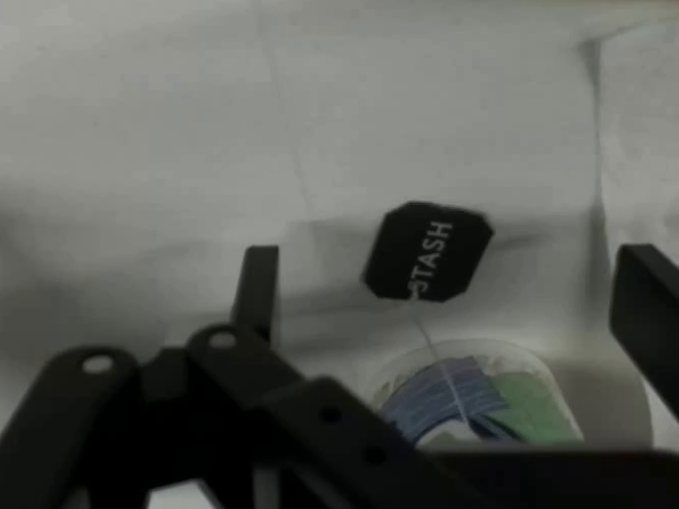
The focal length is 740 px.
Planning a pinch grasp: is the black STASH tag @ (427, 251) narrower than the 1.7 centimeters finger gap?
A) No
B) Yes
A
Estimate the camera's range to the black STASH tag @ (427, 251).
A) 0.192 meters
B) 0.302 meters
A
